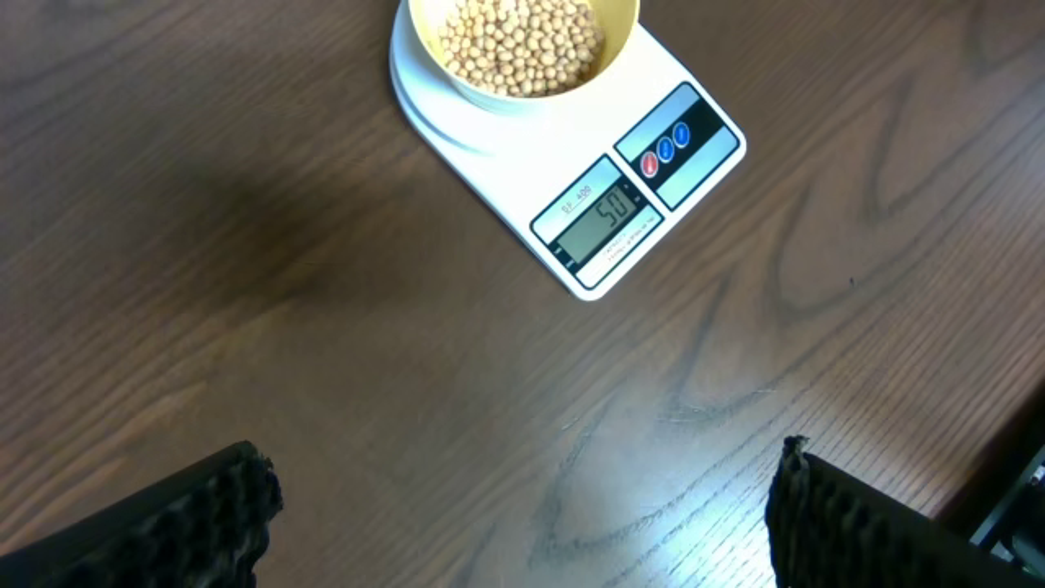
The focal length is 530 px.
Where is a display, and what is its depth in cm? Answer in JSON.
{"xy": [611, 211], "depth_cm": 32.7}
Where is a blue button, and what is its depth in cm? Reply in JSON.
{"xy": [680, 131], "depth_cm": 33.6}
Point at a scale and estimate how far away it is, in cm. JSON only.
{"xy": [590, 172], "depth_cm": 32.6}
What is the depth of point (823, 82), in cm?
36.8
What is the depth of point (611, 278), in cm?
32.6
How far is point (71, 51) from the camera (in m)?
0.343
